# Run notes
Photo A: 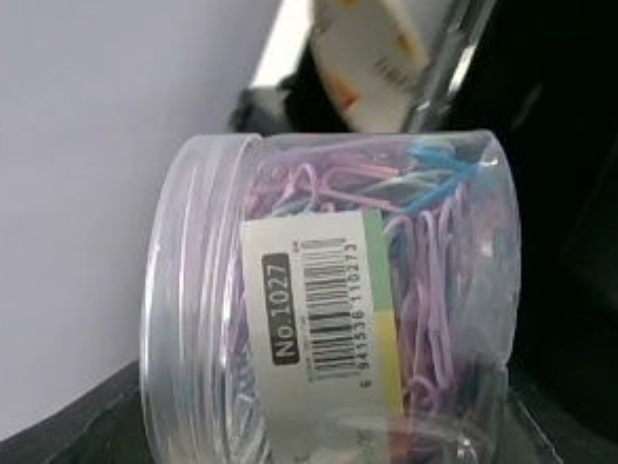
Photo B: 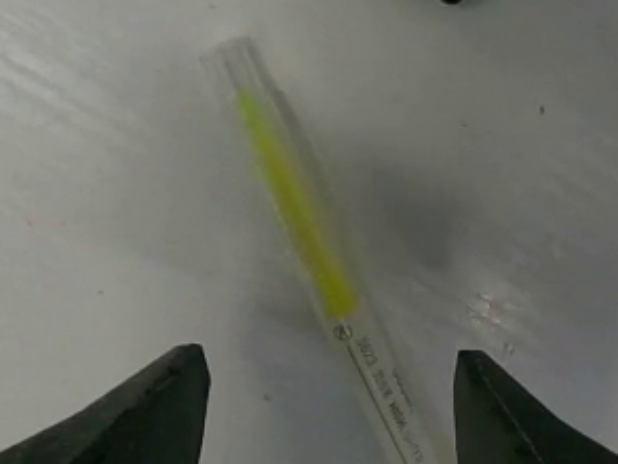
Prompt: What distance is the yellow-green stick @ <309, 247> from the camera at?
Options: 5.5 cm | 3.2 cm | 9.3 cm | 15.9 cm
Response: 15.9 cm

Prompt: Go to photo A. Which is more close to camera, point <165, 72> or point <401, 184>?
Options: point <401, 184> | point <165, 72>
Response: point <401, 184>

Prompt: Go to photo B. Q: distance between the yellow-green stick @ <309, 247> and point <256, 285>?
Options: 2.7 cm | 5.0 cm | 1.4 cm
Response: 1.4 cm

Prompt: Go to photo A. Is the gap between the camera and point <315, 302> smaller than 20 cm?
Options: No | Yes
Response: Yes

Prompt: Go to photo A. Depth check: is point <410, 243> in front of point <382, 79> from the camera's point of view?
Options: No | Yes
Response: Yes

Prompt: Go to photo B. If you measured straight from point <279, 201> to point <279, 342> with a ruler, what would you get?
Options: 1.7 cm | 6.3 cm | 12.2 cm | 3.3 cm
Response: 3.3 cm

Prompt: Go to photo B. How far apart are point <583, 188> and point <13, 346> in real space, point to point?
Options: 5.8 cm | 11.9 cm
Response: 11.9 cm

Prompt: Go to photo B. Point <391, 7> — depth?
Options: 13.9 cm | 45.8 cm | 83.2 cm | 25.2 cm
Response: 13.9 cm

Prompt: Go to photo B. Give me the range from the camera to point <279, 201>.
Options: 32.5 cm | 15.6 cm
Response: 15.6 cm

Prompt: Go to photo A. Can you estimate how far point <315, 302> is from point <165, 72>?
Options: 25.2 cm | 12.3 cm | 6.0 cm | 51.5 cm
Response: 51.5 cm

